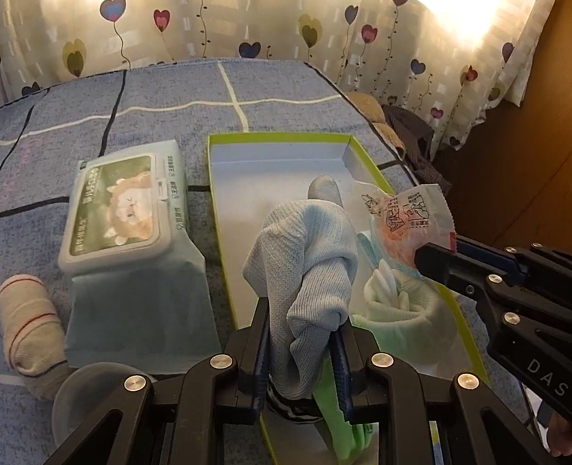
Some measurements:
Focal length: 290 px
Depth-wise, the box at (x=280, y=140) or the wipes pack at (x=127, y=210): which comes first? The wipes pack is nearer the lens.
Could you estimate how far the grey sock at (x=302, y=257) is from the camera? I'd estimate 10.5cm.
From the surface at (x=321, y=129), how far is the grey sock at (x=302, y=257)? Best guess: 26.7cm.
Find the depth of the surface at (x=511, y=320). It's roughly 7.7cm from the lens.
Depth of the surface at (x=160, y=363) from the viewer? Looks like 12.6cm.
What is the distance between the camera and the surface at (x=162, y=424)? Depth: 6.2cm.
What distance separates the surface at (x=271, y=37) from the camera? Roughly 48.7cm.
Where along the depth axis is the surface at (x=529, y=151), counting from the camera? Close to 59.1cm.
